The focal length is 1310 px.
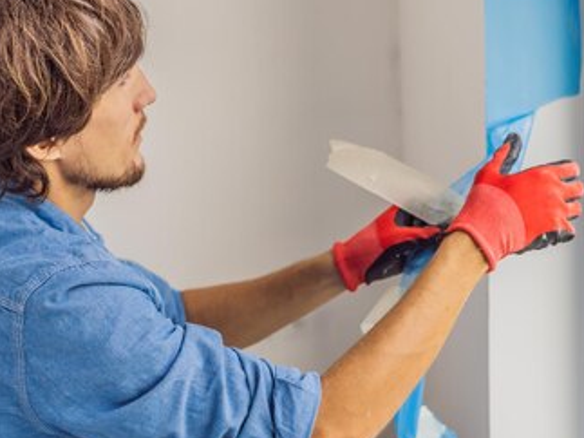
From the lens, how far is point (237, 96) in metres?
2.06

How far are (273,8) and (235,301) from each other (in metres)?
0.48

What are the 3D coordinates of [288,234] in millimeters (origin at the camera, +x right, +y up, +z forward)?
(-6, -25, 2117)

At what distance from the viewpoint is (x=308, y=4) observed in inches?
80.5

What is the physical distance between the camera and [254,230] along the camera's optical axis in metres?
2.11

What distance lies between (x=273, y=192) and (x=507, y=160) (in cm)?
59

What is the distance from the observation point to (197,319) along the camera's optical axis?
6.18ft

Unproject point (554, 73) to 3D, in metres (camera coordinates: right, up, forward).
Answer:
(0.33, 0.19, 1.66)

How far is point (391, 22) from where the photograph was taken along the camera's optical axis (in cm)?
207

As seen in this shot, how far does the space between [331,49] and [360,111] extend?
0.36 ft

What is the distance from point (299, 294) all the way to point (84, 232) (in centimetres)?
42

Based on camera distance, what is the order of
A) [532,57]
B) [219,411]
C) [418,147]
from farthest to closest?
[418,147] → [532,57] → [219,411]

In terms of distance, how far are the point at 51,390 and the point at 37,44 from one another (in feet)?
1.23

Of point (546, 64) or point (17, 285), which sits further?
point (546, 64)

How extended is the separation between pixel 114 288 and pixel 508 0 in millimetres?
621

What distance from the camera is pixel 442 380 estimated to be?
211cm

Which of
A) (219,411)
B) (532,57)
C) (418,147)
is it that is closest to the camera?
(219,411)

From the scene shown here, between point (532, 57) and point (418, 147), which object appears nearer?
point (532, 57)

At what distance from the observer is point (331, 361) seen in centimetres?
219

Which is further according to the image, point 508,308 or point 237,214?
point 237,214

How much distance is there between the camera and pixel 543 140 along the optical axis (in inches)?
66.4

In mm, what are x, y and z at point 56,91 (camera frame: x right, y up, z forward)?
(-259, 141, 1460)

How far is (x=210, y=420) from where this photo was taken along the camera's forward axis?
135cm
